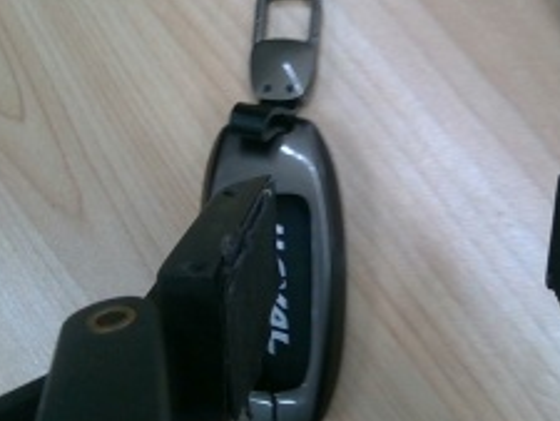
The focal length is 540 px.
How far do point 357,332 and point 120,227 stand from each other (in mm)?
80

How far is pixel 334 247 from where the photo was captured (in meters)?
0.15

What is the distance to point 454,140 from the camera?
16.4 centimetres

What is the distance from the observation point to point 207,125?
0.18 metres

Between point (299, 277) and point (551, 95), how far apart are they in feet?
0.32

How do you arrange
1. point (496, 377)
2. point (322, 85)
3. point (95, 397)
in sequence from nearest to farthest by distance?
point (95, 397) → point (496, 377) → point (322, 85)

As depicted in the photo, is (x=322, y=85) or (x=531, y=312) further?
(x=322, y=85)

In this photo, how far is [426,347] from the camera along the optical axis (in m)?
0.16

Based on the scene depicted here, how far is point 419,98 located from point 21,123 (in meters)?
0.13

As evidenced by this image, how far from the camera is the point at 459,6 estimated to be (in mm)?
169

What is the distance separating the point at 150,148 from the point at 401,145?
0.264ft

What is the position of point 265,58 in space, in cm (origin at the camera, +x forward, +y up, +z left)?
(17.0, 4.8, 0.4)

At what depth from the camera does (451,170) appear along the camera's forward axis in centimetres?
16.3

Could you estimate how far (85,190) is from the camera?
7.22 inches

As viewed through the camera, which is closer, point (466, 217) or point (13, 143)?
point (466, 217)

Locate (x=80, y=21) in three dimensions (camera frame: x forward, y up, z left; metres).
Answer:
(0.192, 0.064, 0.066)

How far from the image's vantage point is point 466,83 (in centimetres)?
16.5

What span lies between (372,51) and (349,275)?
7.3 centimetres

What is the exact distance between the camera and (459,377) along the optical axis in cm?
15.5

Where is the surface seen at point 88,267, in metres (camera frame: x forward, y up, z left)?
(0.180, -0.017, 0.058)

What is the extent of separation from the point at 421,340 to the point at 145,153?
0.10m

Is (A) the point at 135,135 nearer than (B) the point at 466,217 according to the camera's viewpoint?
No

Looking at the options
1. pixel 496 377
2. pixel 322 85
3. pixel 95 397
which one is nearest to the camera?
pixel 95 397
